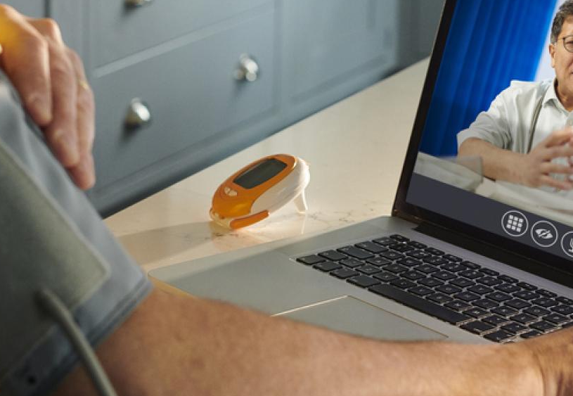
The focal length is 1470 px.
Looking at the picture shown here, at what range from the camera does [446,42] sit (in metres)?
1.27

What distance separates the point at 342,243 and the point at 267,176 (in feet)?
0.35

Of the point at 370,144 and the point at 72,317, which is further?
the point at 370,144

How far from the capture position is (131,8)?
10.3ft

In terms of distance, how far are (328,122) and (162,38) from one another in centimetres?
173

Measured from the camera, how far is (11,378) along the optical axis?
779 mm

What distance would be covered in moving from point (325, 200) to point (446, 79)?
0.19 meters

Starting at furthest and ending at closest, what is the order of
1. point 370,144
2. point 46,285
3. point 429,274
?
point 370,144, point 429,274, point 46,285

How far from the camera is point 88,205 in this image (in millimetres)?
821

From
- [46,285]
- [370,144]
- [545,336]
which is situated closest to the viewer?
[46,285]

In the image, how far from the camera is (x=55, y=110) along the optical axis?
2.89ft

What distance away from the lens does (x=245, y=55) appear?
3.62m

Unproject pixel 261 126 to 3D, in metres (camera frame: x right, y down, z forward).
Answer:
(-0.06, -0.18, 3.76)

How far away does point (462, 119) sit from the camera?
4.09ft

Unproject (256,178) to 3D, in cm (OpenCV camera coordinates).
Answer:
(-3, -2, 133)

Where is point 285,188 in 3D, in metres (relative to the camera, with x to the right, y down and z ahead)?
(0.00, -0.01, 1.32)

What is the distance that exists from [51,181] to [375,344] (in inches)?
9.2

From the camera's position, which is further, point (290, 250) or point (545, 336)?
point (290, 250)

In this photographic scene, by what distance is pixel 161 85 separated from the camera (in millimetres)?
3322

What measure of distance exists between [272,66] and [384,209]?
7.95 ft

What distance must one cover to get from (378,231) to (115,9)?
191cm

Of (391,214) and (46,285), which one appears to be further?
(391,214)

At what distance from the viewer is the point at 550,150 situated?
3.87 ft
